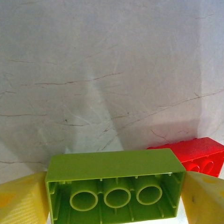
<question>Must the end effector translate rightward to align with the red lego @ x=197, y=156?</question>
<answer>yes</answer>
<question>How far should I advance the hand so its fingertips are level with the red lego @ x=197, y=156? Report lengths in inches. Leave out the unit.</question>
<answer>1.1</answer>
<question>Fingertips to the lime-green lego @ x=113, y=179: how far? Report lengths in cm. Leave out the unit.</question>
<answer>0.9</answer>
